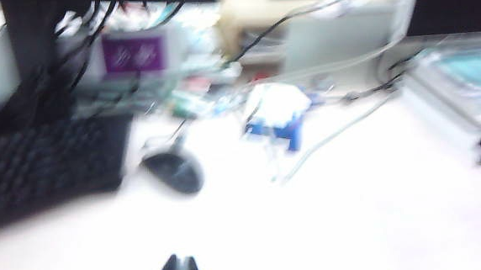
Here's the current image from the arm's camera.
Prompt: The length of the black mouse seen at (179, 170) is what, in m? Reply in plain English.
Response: The maximum extent of the black mouse seen at (179, 170) is roughly 0.090 m.

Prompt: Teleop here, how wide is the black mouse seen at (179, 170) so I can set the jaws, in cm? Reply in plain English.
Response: The real-world width of the black mouse seen at (179, 170) is close to 4.8 cm.

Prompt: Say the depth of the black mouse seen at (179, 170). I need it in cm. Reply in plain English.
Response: Measured from the camera, the black mouse seen at (179, 170) is 54.0 cm away.

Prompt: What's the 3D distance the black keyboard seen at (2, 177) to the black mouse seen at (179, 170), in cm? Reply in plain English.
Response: Measured point to point, the black keyboard seen at (2, 177) and the black mouse seen at (179, 170) are 23.1 cm apart.

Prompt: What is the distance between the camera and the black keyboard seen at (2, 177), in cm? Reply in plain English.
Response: From the viewpoint of this photo, the black keyboard seen at (2, 177) is 50.3 cm away.

